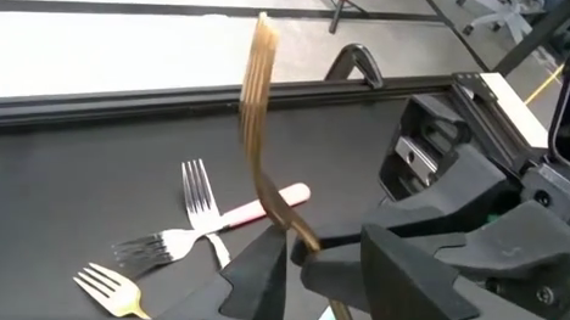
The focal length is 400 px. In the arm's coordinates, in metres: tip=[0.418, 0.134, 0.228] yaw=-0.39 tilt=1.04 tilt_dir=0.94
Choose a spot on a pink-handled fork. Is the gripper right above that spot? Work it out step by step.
Pink-handled fork: pixel (249, 212)
Spot straight below the gripper: (307, 253)
Offset right in the picture ≈ 0.040 m (measured parallel to the ground, though from here the point appears left of the landing spot)
Offset up in the picture ≈ 0.137 m
Picture right, in the arm's axes = (cos(yaw), sin(yaw)) = (cos(-0.39), sin(-0.39)) = (0.925, -0.380)
Picture up, in the arm's axes = (-sin(yaw), cos(yaw)) = (0.380, 0.925)
Move = offset right × picture right + offset up × picture up = 0.040 × (0.925, -0.380) + 0.137 × (0.380, 0.925) = (0.089, 0.112) m
Target = tip + move = (0.418, 0.134) + (0.089, 0.112) = (0.507, 0.246) m
Distance to move = √(0.089² + 0.112²) = 0.143 m
Lined up (within 0.02 m)? 0.143 ≥ 0.02, so no
